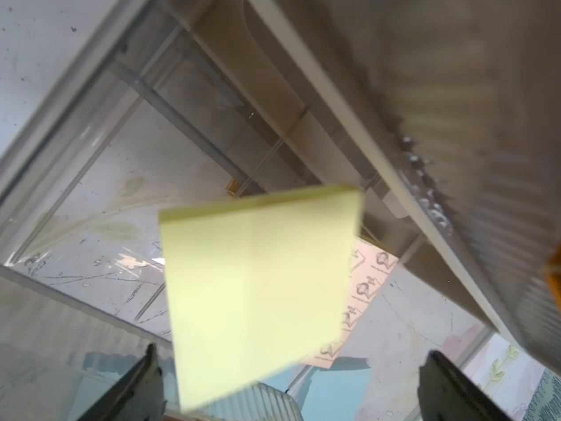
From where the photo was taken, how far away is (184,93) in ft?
0.67

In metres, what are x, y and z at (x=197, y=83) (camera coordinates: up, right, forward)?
(0.081, -0.056, 0.205)

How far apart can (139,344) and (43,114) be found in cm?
16.6

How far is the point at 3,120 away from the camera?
17.7cm

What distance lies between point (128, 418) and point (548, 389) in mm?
807

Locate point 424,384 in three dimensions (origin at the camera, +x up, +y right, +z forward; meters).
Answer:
(-0.052, 0.046, 0.096)

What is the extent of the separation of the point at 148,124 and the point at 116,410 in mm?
168

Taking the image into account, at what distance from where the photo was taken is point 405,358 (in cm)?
37.1

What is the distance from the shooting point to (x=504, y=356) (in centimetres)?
45.7

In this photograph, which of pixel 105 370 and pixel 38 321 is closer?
pixel 38 321

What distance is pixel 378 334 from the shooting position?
341mm

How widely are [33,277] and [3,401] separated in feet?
0.30

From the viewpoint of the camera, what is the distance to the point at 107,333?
0.23 metres

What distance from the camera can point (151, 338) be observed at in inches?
9.69

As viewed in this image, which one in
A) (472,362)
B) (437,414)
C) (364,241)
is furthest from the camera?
(472,362)

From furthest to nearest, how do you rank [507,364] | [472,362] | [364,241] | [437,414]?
[507,364] → [472,362] → [364,241] → [437,414]

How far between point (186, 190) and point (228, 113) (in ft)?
0.20

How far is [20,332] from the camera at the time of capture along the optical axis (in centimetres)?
21.2

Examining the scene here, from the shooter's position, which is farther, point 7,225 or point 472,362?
point 472,362

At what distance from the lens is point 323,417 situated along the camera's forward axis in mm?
329

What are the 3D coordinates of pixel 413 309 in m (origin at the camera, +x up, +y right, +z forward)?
(-0.109, 0.157, 0.350)

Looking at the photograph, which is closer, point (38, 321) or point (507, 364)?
point (38, 321)

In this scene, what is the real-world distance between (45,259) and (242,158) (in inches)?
5.68
